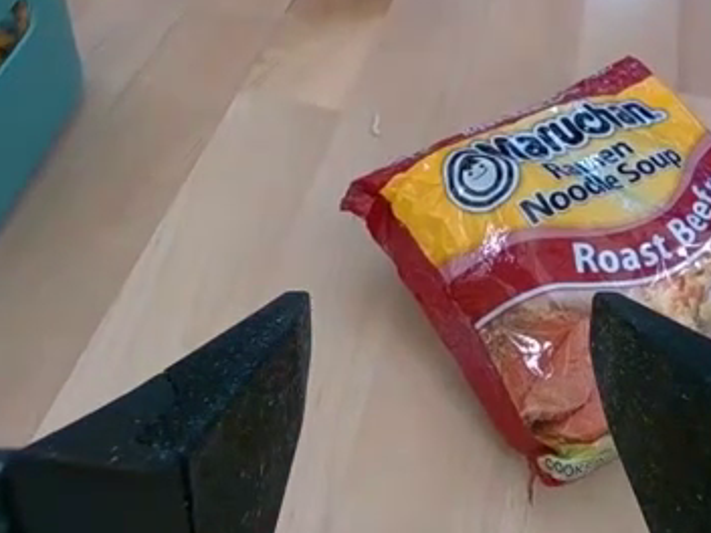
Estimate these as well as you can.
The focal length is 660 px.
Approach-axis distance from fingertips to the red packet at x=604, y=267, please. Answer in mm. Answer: 80 millimeters
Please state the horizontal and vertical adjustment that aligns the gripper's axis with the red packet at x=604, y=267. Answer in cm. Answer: Right 5.4 centimeters, then down 2.9 centimeters
